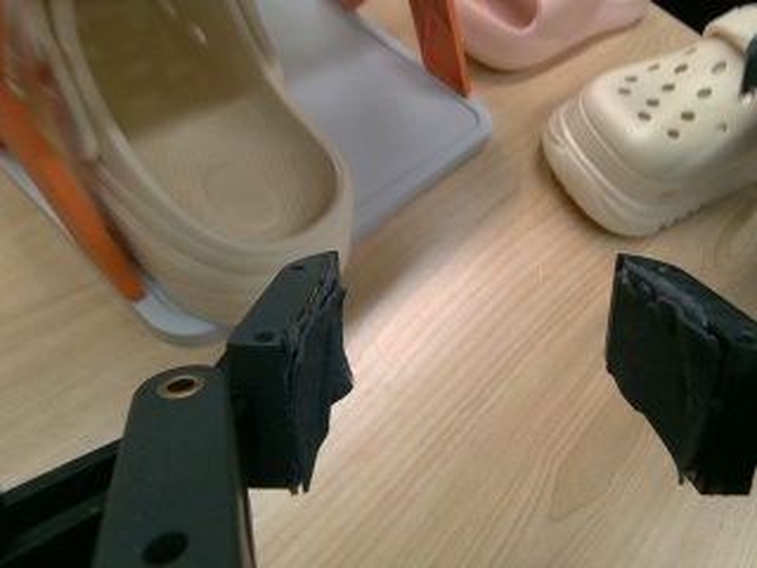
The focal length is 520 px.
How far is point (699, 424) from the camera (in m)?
0.077
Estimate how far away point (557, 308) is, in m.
0.281
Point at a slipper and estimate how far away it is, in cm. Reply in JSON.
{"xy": [661, 143], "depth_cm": 27.9}
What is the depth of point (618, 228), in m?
0.307
